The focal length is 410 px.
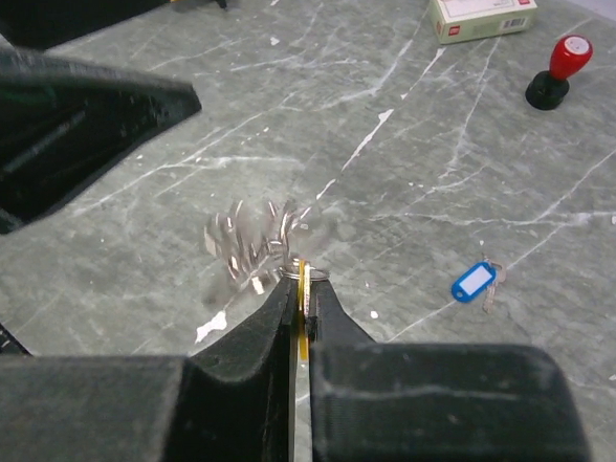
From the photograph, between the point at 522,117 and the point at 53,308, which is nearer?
the point at 53,308

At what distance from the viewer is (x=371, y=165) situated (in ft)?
1.46

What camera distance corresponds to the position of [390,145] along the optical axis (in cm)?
45.2

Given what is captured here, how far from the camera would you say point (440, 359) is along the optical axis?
0.131ft

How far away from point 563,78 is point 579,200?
132 mm

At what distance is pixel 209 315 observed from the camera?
39.1 centimetres

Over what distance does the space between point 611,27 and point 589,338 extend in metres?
0.40

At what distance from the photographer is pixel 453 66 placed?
489 mm

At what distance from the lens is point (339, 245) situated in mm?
410

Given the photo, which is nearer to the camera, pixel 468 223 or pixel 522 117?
pixel 468 223

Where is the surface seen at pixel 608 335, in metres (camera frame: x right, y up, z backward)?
(0.273, -0.095, -0.359)

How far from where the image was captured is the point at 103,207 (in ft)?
1.46

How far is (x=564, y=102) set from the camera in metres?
0.46

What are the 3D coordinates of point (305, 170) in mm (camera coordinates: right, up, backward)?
(-3, 65, -446)

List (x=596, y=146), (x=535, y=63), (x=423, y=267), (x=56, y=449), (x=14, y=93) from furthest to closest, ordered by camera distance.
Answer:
(x=535, y=63) > (x=596, y=146) > (x=423, y=267) > (x=14, y=93) > (x=56, y=449)

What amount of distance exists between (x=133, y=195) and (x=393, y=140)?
0.944ft

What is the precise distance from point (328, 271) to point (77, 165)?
275 mm

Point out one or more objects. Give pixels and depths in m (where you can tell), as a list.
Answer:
- blue-headed key (474,283): 0.382 m
- thin silvery keyring (293,268)
